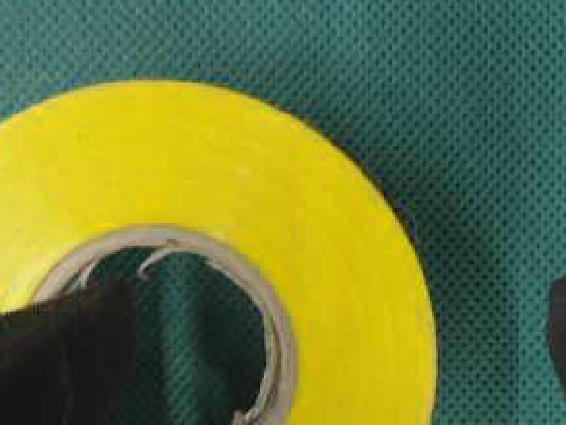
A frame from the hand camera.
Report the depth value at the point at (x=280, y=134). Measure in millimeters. roughly 157 mm
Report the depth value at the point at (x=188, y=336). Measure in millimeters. roughly 181 mm
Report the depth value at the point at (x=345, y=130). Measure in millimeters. roughly 179 mm
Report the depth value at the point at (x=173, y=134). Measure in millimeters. roughly 158 mm
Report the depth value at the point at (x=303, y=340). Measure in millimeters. roughly 158 mm
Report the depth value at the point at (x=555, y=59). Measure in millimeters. roughly 178 mm
